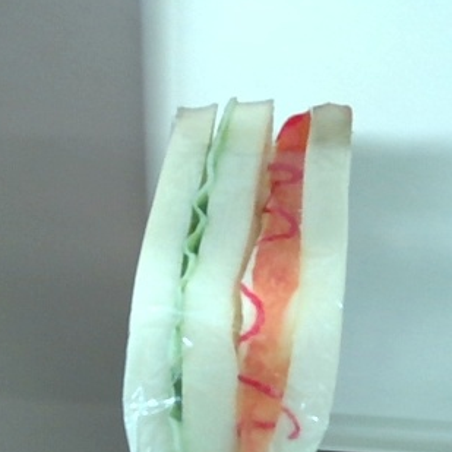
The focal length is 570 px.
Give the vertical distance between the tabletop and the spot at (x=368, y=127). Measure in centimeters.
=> 0.0 centimeters.
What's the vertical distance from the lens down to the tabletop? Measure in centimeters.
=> 28.0 centimeters.
